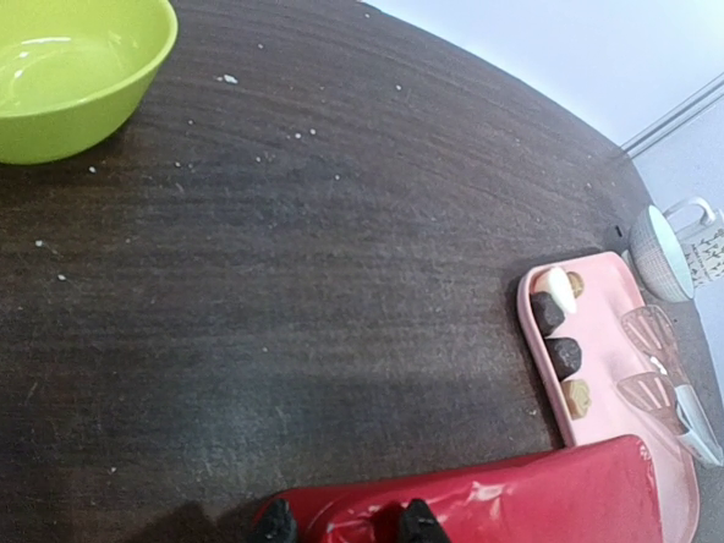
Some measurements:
[request] If the green bowl at 43,76 is the reference, is the pink tray at 610,360 farther from the camera or closer?
[reply] Farther
[request] Alignment check: must the green bowl at 43,76 move left or right in the picture to be in line with the fixed gripper?
[reply] Right
[request] To put the green bowl at 43,76 at the pink tray at 610,360, which way in the frame must it move? Answer with up or down.
[reply] Down
[request] Which side of the pink tray at 610,360 is the green bowl at 43,76 on in the image, left or right?
[reply] Left
